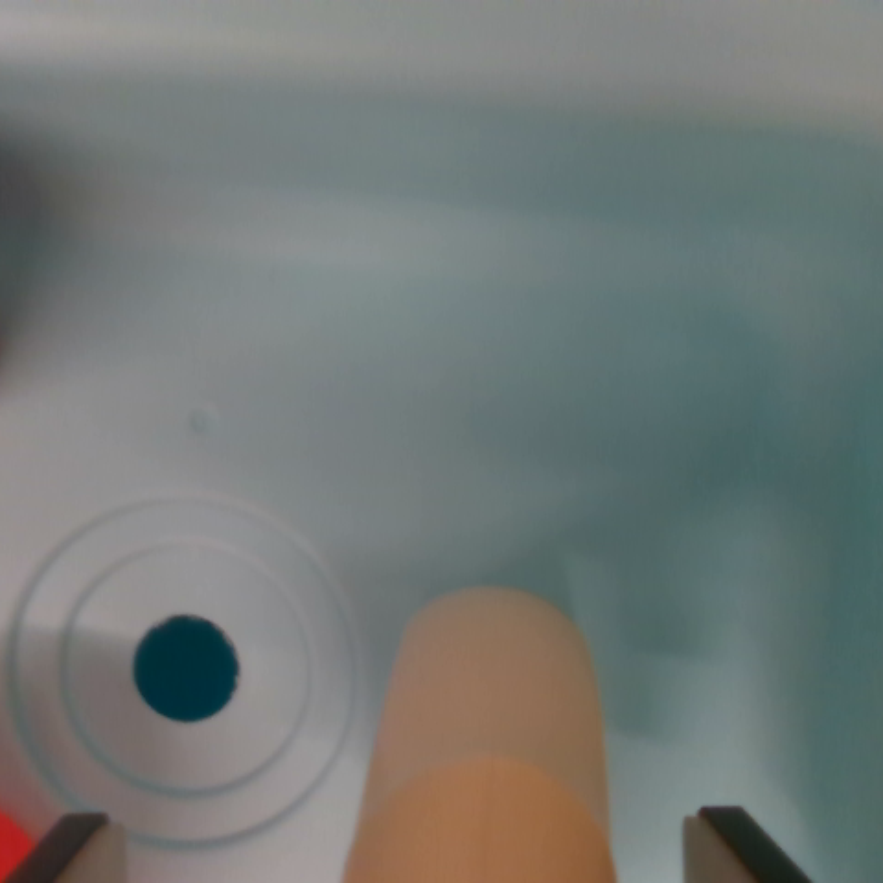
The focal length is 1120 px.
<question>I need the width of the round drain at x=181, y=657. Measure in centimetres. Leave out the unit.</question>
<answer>5.8</answer>
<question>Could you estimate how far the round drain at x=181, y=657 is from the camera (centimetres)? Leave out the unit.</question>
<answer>18.9</answer>
